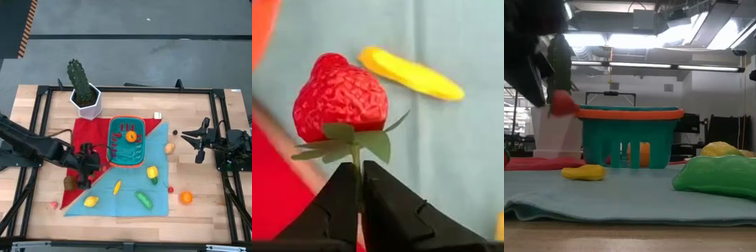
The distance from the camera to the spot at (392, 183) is 8.8 cm.
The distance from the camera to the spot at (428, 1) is 22.5 cm.
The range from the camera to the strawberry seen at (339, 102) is 10.5 cm.
